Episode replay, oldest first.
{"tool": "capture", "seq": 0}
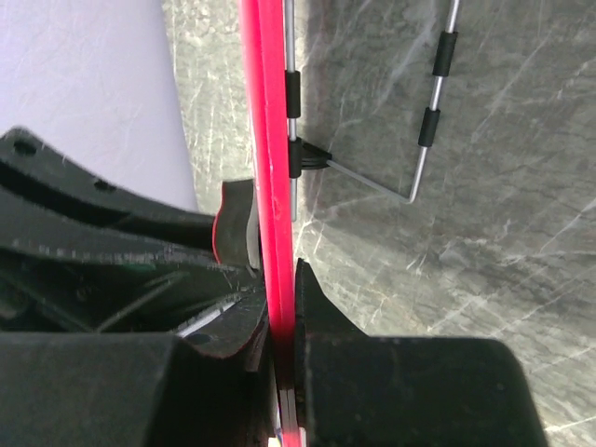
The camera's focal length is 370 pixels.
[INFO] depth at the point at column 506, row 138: 224 mm.
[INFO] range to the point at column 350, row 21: 285 mm.
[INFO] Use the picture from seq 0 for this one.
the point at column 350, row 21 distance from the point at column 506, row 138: 150 mm.
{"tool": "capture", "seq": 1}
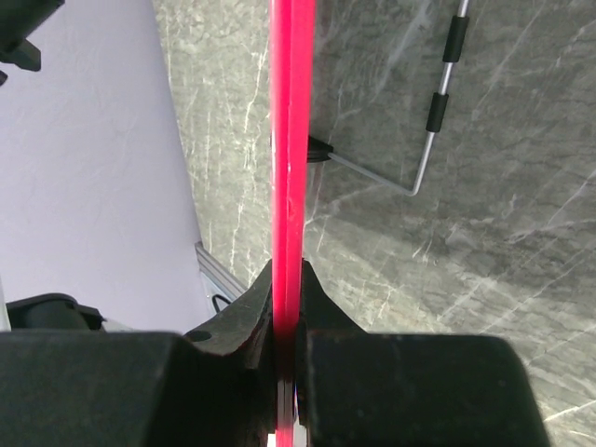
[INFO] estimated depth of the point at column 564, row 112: 203 mm.
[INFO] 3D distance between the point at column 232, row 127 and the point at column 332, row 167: 192 mm.
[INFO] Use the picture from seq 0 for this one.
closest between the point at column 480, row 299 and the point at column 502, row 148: The point at column 502, row 148.
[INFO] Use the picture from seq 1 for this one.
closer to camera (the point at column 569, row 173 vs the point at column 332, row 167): The point at column 569, row 173.
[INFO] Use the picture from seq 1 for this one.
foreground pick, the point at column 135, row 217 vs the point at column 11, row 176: The point at column 11, row 176.
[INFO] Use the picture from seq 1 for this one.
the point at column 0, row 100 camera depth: 498 mm.
